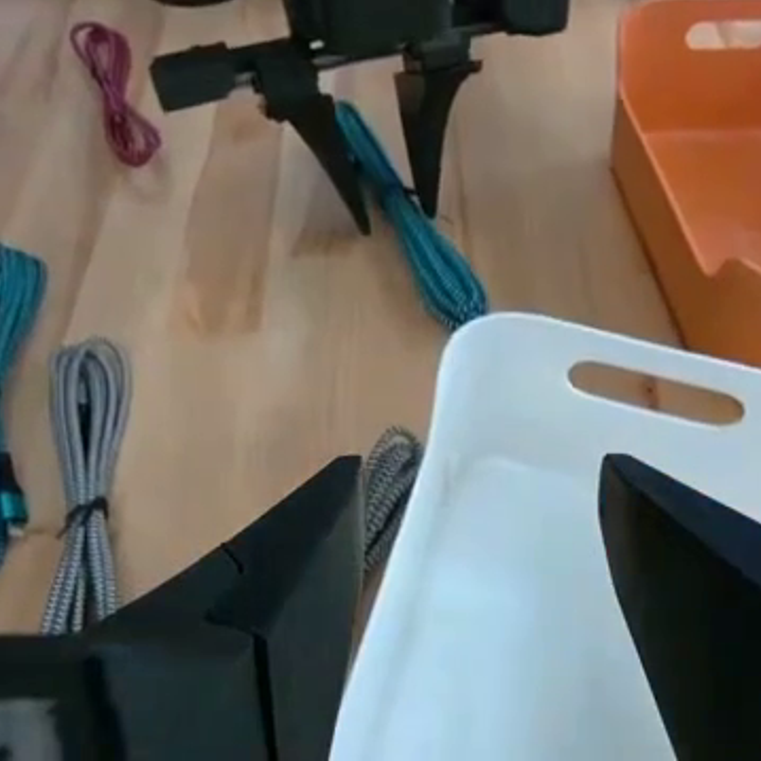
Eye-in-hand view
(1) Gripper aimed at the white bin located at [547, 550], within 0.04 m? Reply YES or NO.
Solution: NO.
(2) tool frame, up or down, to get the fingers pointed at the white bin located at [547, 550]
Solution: Down.
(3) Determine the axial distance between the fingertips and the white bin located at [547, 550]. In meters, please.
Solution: ~0.121 m.
